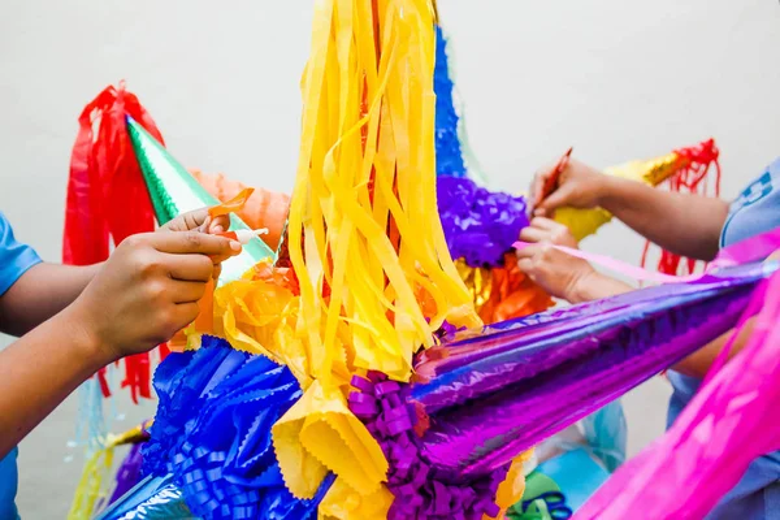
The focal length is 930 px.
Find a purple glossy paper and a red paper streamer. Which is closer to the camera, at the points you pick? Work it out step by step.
Purple glossy paper: pixel (563, 368), depth ~ 66.5 cm
Red paper streamer: pixel (109, 199), depth ~ 110.5 cm
Depths: 66.5 < 110.5
Closer to the camera: purple glossy paper
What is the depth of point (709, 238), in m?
1.257
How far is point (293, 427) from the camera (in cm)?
73.9
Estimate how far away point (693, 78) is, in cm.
162.6
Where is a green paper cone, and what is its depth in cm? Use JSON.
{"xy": [186, 198], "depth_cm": 95.5}
